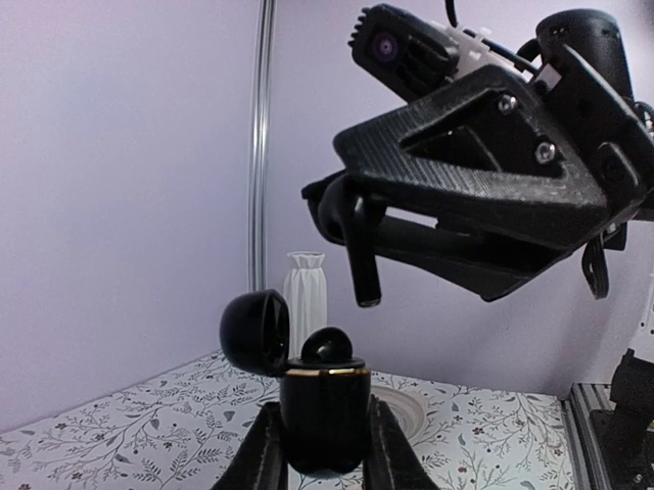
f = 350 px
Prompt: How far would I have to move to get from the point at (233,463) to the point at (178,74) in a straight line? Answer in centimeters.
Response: 70.5 cm

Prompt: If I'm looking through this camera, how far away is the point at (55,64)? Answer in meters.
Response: 0.375 m

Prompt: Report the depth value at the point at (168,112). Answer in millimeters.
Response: 588 mm

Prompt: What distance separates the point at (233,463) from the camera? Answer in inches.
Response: 2.4 in

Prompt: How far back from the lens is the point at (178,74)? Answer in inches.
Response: 23.4 in

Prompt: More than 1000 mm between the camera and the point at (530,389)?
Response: no

